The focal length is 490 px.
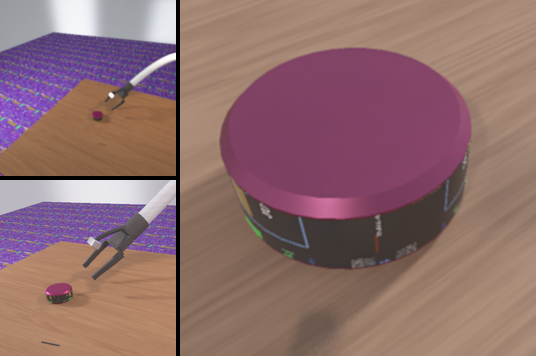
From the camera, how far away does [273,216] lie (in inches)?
5.85

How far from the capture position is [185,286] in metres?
0.17

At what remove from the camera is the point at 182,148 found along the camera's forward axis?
21.2 centimetres

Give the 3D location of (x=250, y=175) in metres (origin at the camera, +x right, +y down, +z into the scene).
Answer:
(-0.032, -0.001, 0.150)

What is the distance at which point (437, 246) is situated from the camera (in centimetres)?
16.8

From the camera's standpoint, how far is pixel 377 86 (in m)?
0.17

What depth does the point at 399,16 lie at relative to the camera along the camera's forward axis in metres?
0.27

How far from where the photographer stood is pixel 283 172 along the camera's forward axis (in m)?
0.15

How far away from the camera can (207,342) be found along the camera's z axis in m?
0.15

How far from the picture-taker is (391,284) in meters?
0.16
